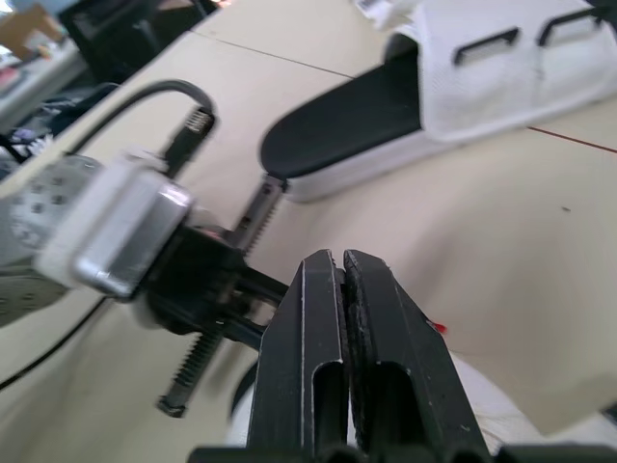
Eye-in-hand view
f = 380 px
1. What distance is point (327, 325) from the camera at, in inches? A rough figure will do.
Approximately 3 in
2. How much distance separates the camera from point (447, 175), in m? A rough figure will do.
Approximately 0.23 m
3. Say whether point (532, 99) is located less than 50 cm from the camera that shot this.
Yes
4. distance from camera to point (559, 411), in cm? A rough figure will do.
Approximately 14 cm
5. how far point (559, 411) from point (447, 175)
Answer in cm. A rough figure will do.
Approximately 13 cm
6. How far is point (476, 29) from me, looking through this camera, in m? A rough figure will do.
Approximately 0.20 m
